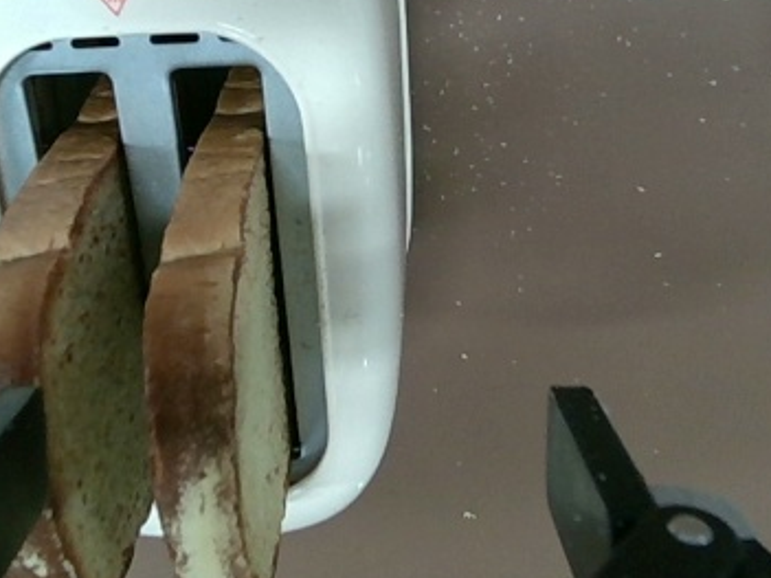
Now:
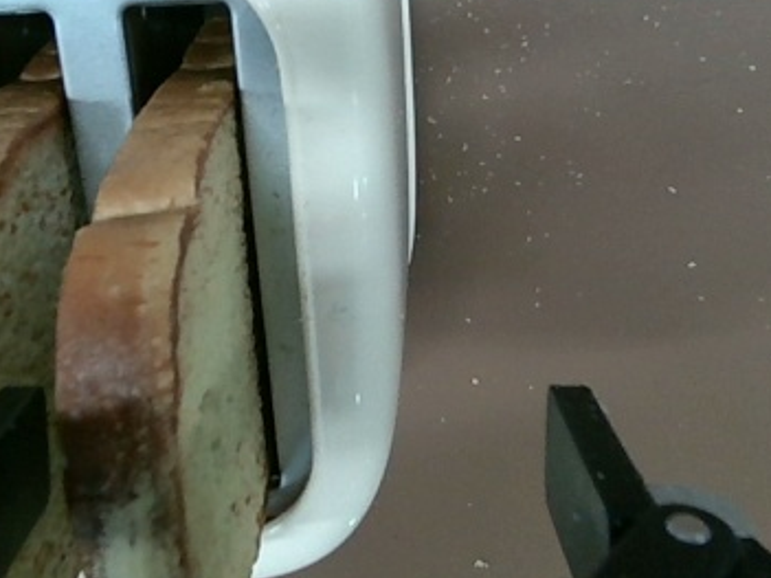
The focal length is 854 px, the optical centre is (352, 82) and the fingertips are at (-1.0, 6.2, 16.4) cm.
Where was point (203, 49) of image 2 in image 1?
[233, 93]
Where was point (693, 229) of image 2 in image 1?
[659, 224]
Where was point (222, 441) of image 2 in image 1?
[259, 427]
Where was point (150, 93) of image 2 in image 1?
[193, 140]
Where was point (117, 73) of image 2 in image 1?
[166, 124]
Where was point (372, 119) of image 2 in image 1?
[378, 160]
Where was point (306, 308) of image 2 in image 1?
[323, 315]
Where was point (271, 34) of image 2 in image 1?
[295, 94]
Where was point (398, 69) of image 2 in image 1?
[398, 108]
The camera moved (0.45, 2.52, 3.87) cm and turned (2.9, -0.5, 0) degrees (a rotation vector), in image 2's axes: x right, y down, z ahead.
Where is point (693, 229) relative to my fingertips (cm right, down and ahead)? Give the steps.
In image 1: (659, 224)
Lens distortion: small
With the camera's turn undone = (659, 224) rotated by (-2.9, 0.5, 0) degrees = (671, 269)
Parallax in y = 269 − 229 = 40 px
Pixels from centre = 269 − 82 = 187 px
Depth = (focal length × move down − pixels from centre × move ahead) / parallax = (854 × 2.52 − 187 × 3.87) / 40 = (2152.08 − 723.69) / 40 = 1428.39 / 40 = 35.7 cm
Right of the camera = (x − centre x) × depth / focal length = (693 − 352) × 35.7 / 854 = 14.3 cm
Down from the camera = (y − centre y) × depth / focal length = (229 − 82) × 35.7 / 854 = 6.1 cm
From the fingertips = (right, down, depth) − fingertips = (14.3, 6.1, 35.7) − (-1.0, 6.2, 16.4) = (15.3, -0.1, 19.3) cm
Between the fingers? no
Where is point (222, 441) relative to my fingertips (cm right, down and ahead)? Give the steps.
In image 1: (259, 427)
Lens distortion: small
With the camera's turn undone = (259, 427) rotated by (-2.9, 0.5, 0) degrees = (265, 478)
Parallax in x = 265 − 222 = 43 px
Pixels from centre = 265 − 352 = -87 px
Depth = (focal length × move right − pixels from centre × move ahead) / parallax = (854 × 0.45 − (-87) × 3.87) / 43 = (384.3 − (-336.69)) / 43 = 720.99 / 43 = 16.8 cm
Right of the camera = (x − centre x) × depth / focal length = (222 − 352) × 16.8 / 854 = -2.6 cm
Down from the camera = (y − centre y) × depth / focal length = (441 − 82) × 16.8 / 854 = 7.1 cm
From the fingertips = (right, down, depth) − fingertips = (-2.6, 7.1, 16.8) − (-1.0, 6.2, 16.4) = (-1.6, 0.9, 0.4) cm
Between the fingers? yes
